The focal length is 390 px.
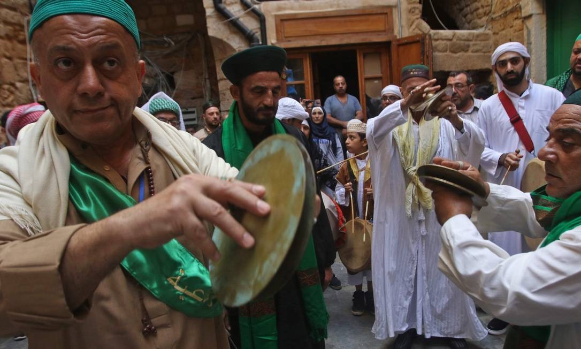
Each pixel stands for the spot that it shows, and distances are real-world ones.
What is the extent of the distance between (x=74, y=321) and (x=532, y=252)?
57.0 inches

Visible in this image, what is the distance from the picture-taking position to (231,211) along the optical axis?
36.6 inches

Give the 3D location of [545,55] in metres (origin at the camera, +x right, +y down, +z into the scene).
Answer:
(4.93, -2.29, 7.64)

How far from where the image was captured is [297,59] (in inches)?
352

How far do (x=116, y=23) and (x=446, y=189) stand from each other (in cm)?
132

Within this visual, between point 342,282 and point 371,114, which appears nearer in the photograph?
point 342,282

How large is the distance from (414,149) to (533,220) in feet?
5.16

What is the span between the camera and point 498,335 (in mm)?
3637

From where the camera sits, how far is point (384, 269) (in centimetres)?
352

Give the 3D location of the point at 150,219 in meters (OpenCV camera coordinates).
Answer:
(-0.28, 0.09, 0.79)

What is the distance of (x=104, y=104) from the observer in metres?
1.12

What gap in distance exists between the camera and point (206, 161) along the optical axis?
4.82 feet

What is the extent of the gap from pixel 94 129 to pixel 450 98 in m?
2.43

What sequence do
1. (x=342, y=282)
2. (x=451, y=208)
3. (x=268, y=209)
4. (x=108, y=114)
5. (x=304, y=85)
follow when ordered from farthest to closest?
(x=304, y=85) > (x=342, y=282) > (x=451, y=208) > (x=108, y=114) > (x=268, y=209)

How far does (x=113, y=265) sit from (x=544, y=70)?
353 inches

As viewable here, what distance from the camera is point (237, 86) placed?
108 inches

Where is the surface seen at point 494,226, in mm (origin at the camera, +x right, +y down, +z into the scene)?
(1002, 253, 1938)

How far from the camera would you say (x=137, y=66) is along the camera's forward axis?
4.11 ft

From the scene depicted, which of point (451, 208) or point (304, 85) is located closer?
point (451, 208)

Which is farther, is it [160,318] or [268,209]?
[160,318]

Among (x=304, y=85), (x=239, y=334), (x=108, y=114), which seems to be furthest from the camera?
(x=304, y=85)

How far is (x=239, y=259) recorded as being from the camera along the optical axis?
0.91 metres

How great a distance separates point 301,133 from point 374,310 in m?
2.51
